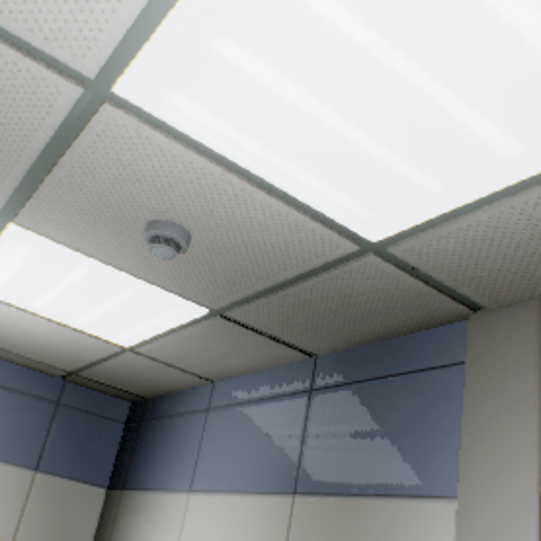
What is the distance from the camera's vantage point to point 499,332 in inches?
89.6

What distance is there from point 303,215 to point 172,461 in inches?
98.4

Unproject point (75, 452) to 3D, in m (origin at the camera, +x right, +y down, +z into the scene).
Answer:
(-1.47, 1.37, 4.54)

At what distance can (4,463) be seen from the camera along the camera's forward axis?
4.23 m

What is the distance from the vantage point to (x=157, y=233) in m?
2.18

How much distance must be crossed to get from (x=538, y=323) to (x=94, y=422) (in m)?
3.53

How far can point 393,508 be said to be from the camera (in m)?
2.35

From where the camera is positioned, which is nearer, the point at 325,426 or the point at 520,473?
the point at 520,473

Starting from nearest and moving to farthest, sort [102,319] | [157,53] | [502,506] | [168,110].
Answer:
1. [157,53]
2. [168,110]
3. [502,506]
4. [102,319]

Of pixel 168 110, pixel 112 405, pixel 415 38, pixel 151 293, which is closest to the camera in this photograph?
pixel 415 38

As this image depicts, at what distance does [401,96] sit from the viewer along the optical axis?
1477 millimetres

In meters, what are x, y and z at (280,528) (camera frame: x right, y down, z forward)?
(0.04, 1.20, 2.83)

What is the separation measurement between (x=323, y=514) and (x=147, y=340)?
4.57ft

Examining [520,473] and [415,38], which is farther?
[520,473]

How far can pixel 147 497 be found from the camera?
158 inches

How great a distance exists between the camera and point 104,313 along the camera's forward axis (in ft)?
10.3

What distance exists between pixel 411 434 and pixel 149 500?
7.26 feet

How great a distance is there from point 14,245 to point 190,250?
809mm

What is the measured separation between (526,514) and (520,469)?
14cm

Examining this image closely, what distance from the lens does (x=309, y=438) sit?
2.93 m

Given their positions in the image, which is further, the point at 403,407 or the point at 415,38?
the point at 403,407

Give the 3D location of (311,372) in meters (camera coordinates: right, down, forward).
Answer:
(0.20, 0.52, 3.13)

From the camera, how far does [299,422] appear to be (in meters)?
3.04
